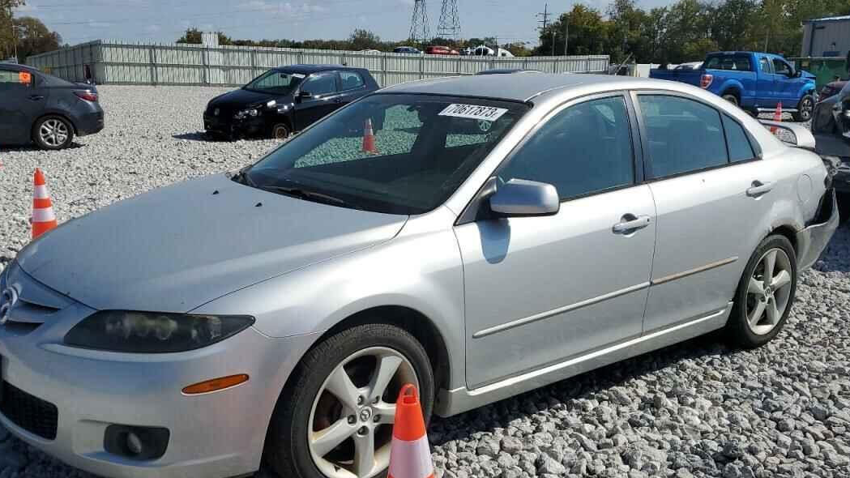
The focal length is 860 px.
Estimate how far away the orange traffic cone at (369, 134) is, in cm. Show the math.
Opposite edges: (367, 118), (371, 154)
True span ≈ 17.9 cm
Apparent span = √((371 - 367)² + (154 - 118)²) = 36 px
Depth = focal length × true span / apparent span = 860 × 17.9 / 36 = 427.6 cm
